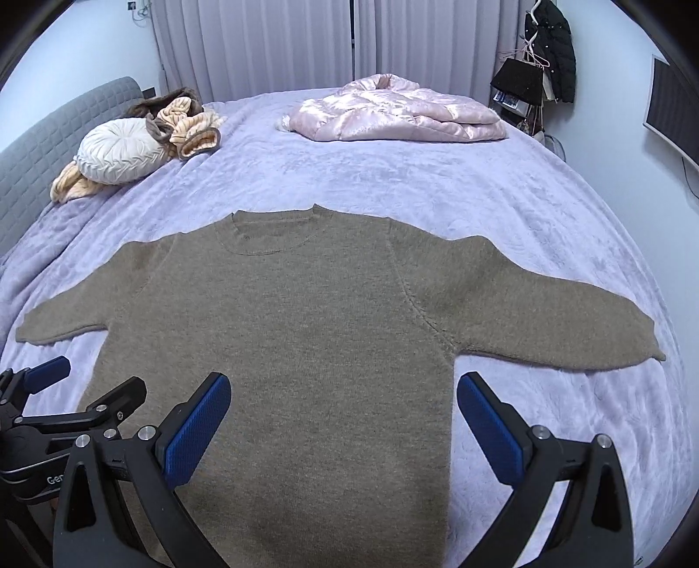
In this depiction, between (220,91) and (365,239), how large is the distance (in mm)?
1908

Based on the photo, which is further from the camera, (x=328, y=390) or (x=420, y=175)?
(x=420, y=175)

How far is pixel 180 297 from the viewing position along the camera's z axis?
295 mm

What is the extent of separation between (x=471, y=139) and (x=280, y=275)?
0.622 meters

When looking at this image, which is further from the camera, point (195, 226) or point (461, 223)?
point (195, 226)

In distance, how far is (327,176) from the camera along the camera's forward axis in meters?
0.442

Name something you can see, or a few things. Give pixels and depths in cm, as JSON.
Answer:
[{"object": "lilac blanket", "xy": [437, 175], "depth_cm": 42.3}]

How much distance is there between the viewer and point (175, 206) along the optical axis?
1.451 ft

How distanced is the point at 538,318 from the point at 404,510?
24.0cm

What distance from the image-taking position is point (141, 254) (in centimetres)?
34.4

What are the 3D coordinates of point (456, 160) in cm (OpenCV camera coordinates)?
(23.5, -27.9, 46.1)

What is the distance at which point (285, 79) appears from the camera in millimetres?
1277

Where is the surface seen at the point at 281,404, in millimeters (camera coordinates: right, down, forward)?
(-50, 90, 211)

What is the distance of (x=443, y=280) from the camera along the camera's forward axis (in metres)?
0.273

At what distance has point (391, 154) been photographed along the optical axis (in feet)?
1.603

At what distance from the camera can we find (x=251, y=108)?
89.0 centimetres

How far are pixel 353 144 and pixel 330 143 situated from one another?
6.5 cm

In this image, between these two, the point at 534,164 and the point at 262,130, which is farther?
the point at 262,130
